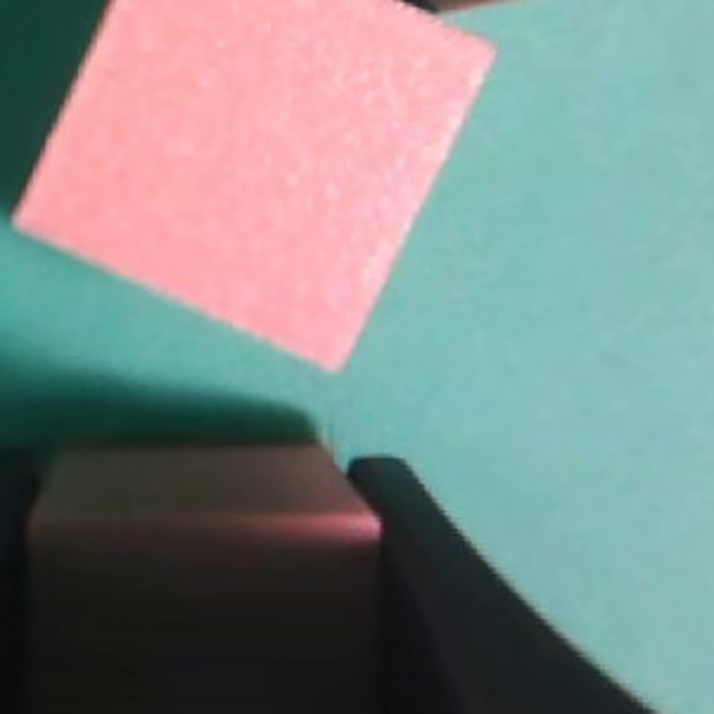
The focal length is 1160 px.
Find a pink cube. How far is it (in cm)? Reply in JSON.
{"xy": [259, 119], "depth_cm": 9.4}
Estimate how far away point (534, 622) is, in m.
0.086
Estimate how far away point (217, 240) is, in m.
0.095
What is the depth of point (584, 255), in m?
0.129
